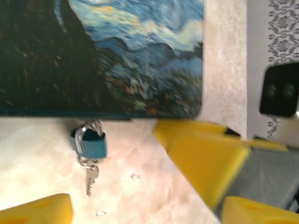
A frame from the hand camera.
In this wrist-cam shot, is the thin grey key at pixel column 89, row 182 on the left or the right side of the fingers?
From what I can see, left.
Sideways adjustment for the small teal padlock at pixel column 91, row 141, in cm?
That's 4.1cm left.
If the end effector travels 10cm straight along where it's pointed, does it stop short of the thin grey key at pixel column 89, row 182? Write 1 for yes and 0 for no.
0
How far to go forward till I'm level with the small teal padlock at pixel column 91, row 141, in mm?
Estimated 66mm.
